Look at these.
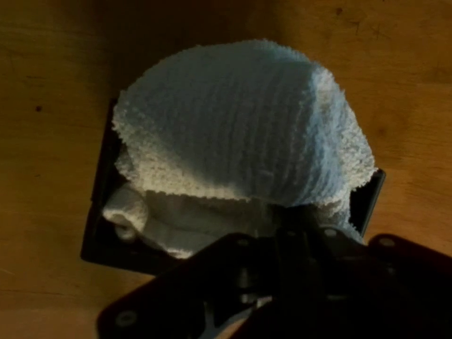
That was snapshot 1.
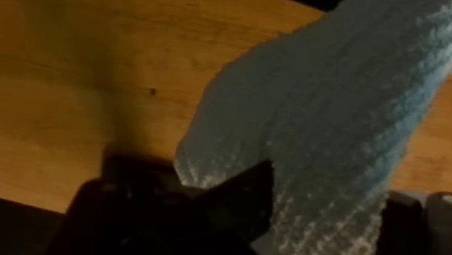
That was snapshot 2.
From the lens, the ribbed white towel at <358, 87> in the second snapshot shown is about thirteen centimetres away.
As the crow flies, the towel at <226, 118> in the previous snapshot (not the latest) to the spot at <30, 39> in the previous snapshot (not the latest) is twenty centimetres.
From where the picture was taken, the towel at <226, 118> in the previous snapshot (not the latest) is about fifteen centimetres away.
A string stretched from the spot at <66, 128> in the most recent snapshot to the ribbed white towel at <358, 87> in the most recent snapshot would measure thirty-three centimetres.
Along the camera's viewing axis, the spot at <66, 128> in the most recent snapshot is forty centimetres out.
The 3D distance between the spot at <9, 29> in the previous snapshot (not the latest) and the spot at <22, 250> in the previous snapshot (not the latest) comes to eighteen centimetres.
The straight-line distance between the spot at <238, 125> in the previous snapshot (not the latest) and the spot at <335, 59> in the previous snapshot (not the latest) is eighteen centimetres.
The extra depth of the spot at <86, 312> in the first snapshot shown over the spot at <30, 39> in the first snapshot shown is six centimetres.
